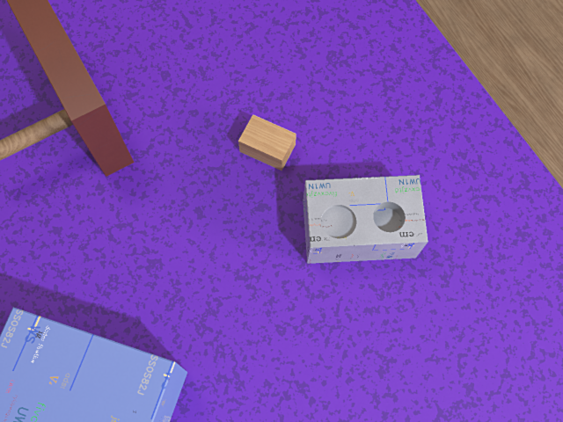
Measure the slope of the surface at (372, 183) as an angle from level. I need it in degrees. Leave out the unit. 0
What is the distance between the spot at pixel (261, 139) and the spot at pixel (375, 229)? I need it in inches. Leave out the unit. 4
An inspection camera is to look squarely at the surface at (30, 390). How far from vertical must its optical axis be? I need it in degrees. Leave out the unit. 0
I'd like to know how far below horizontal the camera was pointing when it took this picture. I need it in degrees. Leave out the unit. 71
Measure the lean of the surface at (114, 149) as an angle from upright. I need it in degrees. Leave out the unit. 0
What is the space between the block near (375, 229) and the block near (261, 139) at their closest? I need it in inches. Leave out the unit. 1
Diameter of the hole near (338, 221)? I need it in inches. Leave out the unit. 1
